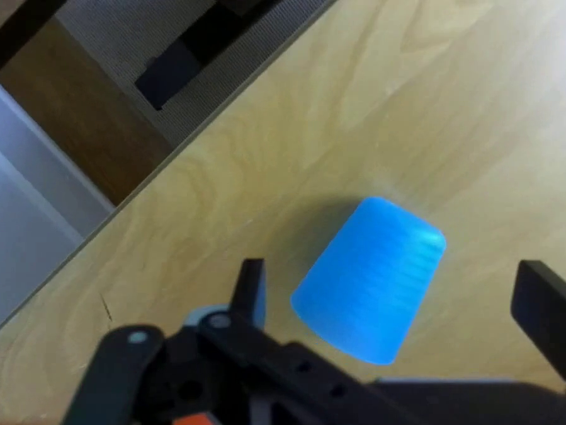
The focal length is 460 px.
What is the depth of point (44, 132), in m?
1.140
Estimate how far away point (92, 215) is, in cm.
111.2
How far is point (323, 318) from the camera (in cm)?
26.2
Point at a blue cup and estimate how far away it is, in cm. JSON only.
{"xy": [357, 297], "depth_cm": 25.6}
